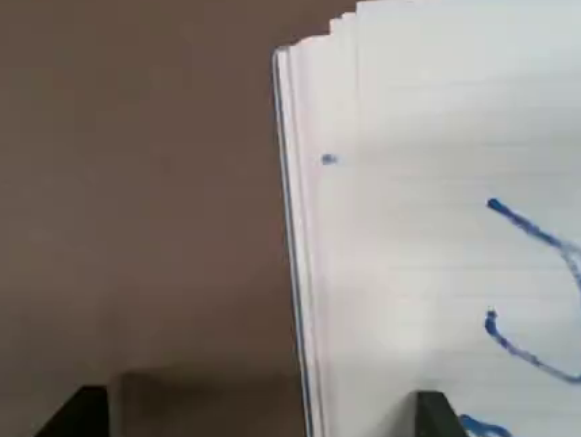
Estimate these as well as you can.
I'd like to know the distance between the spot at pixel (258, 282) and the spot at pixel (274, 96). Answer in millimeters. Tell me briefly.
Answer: Looks like 52 millimeters.
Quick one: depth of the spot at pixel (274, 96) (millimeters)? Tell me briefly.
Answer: Roughly 147 millimeters from the viewpoint.
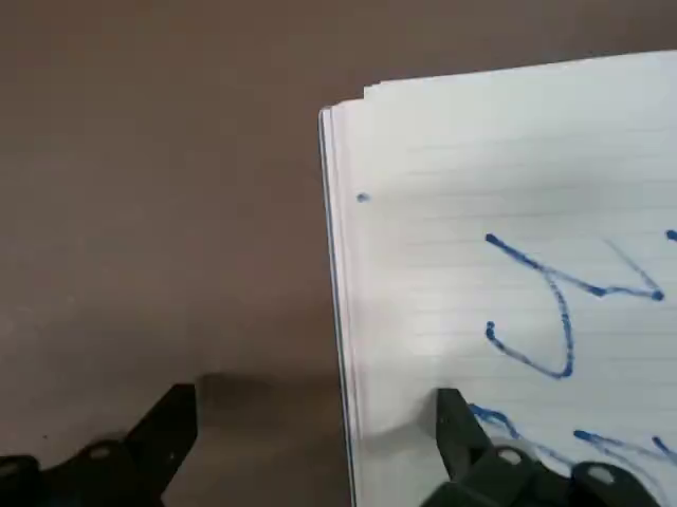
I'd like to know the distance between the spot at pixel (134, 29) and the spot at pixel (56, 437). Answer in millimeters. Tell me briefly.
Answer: Looks like 156 millimeters.
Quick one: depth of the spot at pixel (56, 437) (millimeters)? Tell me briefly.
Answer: Roughly 156 millimeters from the viewpoint.
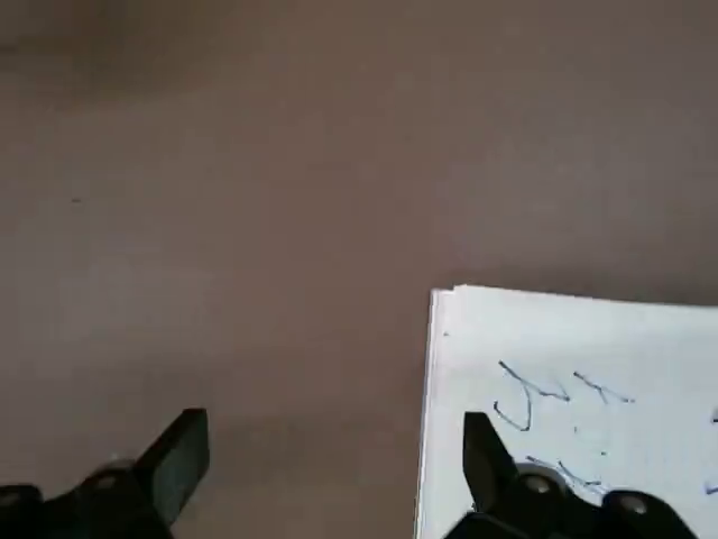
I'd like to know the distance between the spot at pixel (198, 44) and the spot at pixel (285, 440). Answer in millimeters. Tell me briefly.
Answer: Looks like 319 millimeters.
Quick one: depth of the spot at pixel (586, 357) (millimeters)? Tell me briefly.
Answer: Roughly 318 millimeters from the viewpoint.
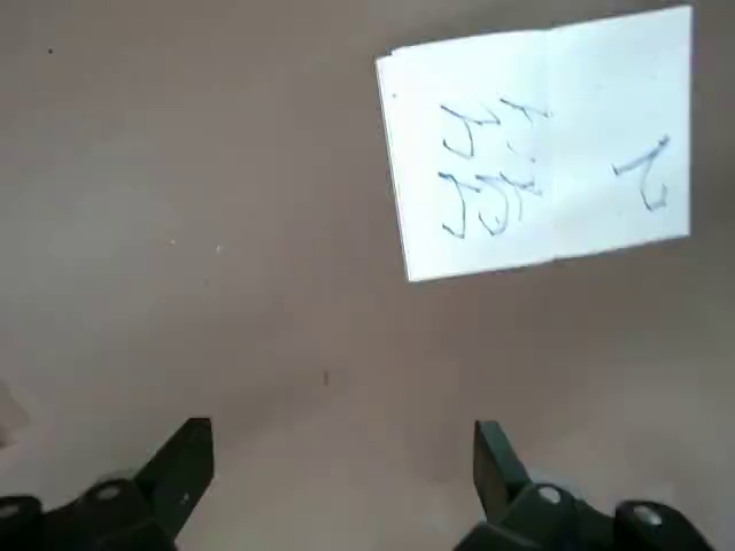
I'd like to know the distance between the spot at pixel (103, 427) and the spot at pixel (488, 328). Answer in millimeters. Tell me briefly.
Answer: Looks like 433 millimeters.
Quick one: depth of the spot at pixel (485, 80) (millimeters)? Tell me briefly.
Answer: Roughly 397 millimeters from the viewpoint.
